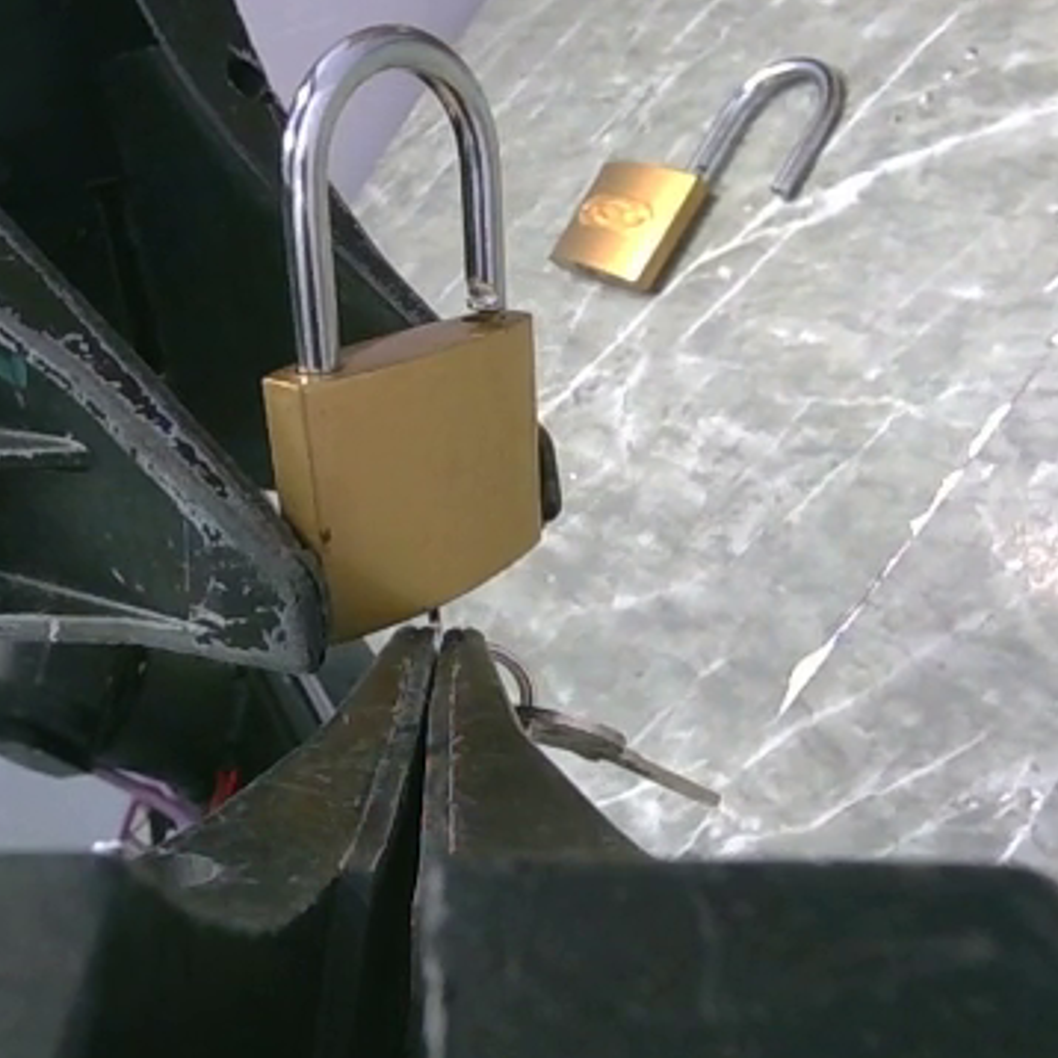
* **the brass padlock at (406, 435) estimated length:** 6.4 centimeters
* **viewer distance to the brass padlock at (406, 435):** 13.1 centimeters
